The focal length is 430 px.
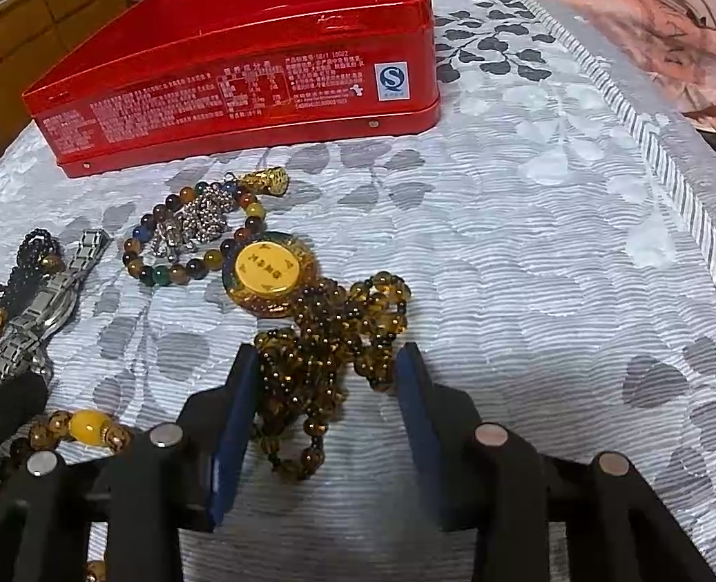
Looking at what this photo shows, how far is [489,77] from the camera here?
0.225 meters

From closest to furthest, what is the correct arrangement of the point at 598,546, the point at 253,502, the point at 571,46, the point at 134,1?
the point at 598,546
the point at 253,502
the point at 571,46
the point at 134,1

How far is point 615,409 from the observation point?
0.107m

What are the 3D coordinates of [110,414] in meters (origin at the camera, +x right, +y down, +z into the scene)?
(-0.086, 0.046, 0.127)

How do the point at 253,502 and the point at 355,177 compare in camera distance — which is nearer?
the point at 253,502

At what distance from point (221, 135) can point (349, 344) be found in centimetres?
14.0

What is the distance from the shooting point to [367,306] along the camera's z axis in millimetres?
133

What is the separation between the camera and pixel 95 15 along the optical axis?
1193mm

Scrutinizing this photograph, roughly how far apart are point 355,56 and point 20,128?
1.604 meters

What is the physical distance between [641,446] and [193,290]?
0.165 meters

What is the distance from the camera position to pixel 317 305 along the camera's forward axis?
13.3cm

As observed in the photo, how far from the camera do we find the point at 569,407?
11.1 cm

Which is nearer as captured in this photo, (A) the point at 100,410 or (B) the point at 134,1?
(A) the point at 100,410

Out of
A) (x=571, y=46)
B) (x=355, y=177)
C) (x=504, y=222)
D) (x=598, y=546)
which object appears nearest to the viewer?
(x=598, y=546)

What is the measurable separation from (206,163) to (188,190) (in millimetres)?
29

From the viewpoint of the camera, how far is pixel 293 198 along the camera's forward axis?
0.596ft

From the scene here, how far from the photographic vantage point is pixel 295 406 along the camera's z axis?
11.6 centimetres

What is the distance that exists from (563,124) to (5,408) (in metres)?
0.275

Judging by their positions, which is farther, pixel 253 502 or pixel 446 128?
pixel 446 128

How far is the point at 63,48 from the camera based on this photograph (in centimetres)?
112.9

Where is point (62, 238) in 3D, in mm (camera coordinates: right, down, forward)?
(-162, -26, 191)

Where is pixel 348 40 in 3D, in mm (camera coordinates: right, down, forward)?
(-3, -107, 160)

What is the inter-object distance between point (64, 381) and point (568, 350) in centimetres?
18.3
